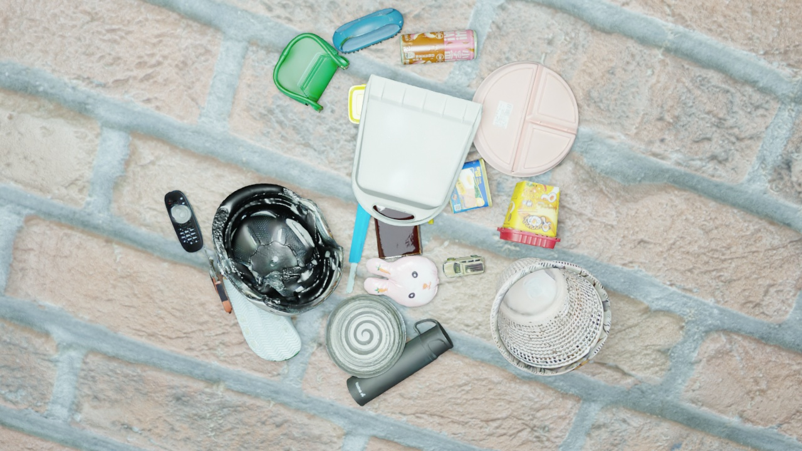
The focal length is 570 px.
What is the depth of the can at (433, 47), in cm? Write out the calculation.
Opposite edges: (400, 49), (477, 44)
Physical span across the line of sight ≈ 14.9 cm
Span in pixels = sqrt((477 - 400)^2 + (49 - 44)^2) = 77 px
Distance from the camera = focal length * physical span / span in pixels = 570 * 14.9 / 77 = 110.3 cm
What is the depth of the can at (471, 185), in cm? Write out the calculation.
Opposite edges: (465, 162), (474, 209)
Physical span across the line of sight ≈ 9.8 cm
Span in pixels = sqrt((474 - 465)^2 + (209 - 162)^2) = 48 px
Distance from the camera = focal length * physical span / span in pixels = 570 * 9.8 / 48 = 116.4 cm
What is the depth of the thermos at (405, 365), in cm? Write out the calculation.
Opposite edges: (349, 393), (443, 328)
Physical span across the line of sight ≈ 25.1 cm
Span in pixels = sqrt((443 - 349)^2 + (393 - 328)^2) = 114 px
Distance from the camera = focal length * physical span / span in pixels = 570 * 25.1 / 114 = 125.5 cm
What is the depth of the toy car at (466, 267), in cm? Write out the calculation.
Opposite edges: (442, 268), (484, 263)
Physical span across the line of sight ≈ 9.1 cm
Span in pixels = sqrt((484 - 442)^2 + (268 - 263)^2) = 42 px
Distance from the camera = focal length * physical span / span in pixels = 570 * 9.1 / 42 = 123.5 cm
